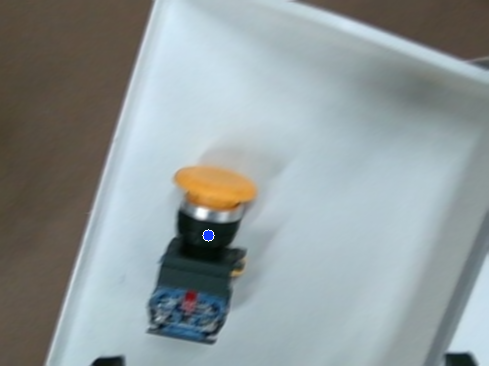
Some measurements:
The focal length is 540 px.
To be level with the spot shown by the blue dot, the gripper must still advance 0.082 meters.
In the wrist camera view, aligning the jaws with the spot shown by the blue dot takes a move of 0.039 meters to the left and 0.020 meters up.
